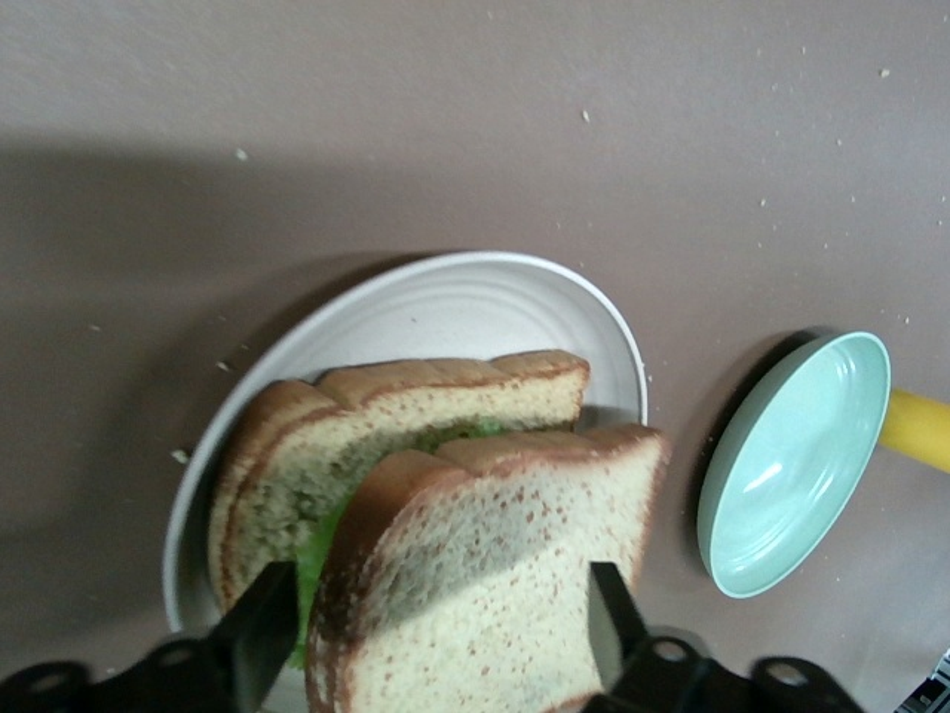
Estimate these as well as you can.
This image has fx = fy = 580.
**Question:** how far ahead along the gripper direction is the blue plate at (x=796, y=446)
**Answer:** Close to 255 mm.

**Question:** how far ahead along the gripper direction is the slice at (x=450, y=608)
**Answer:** Close to 13 mm.

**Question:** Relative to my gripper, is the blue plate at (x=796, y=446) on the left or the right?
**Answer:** Right, no doubt.

